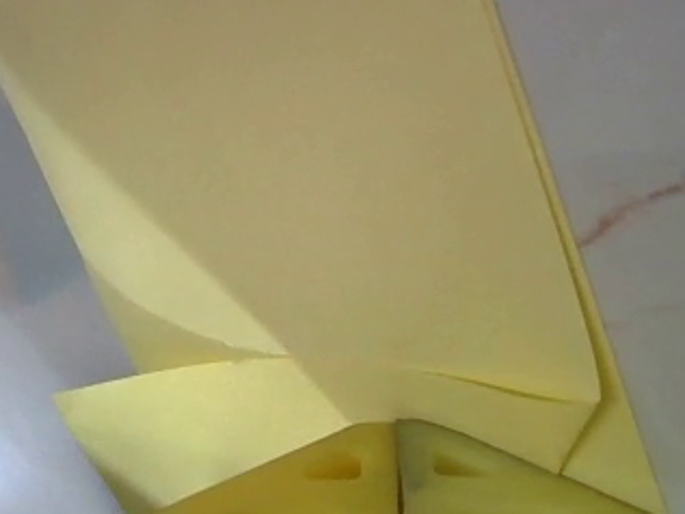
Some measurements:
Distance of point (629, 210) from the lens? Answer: 0.059 m
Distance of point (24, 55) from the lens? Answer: 0.129 m
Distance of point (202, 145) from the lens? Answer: 0.100 m
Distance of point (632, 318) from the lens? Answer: 0.063 m
